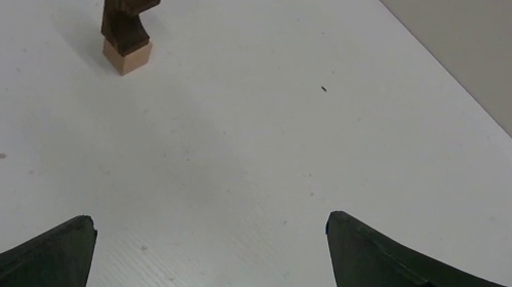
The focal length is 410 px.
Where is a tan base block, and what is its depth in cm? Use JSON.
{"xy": [132, 62], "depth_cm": 35.8}
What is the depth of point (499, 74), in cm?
49.6
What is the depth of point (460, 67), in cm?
52.3
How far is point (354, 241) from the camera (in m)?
0.12
